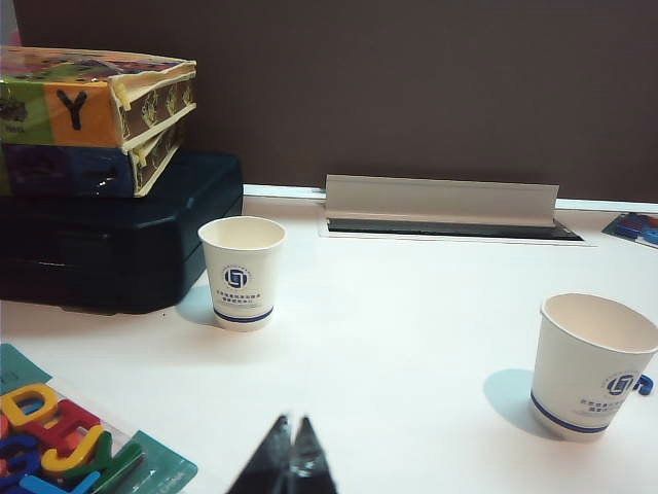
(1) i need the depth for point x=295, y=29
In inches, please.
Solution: 24.9 in.
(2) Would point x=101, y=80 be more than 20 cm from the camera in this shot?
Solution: Yes.
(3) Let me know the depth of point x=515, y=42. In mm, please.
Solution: 663 mm.
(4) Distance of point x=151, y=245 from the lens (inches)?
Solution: 15.9 in.
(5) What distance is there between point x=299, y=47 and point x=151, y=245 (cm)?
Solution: 38.0 cm.
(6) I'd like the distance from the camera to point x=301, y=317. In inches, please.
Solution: 17.4 in.
